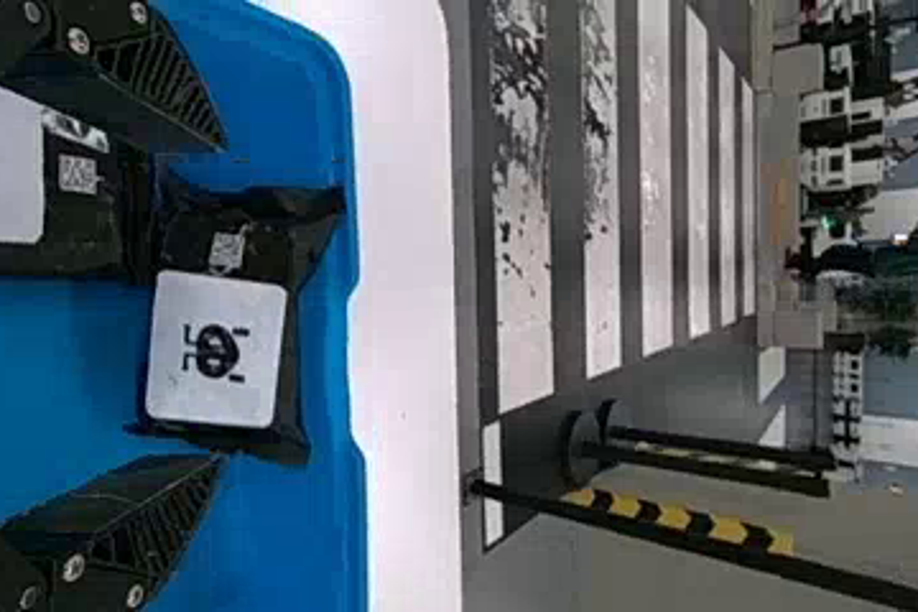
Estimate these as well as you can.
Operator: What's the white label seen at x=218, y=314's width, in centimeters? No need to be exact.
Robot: 5
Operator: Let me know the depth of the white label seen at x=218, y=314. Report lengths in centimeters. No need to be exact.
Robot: 24
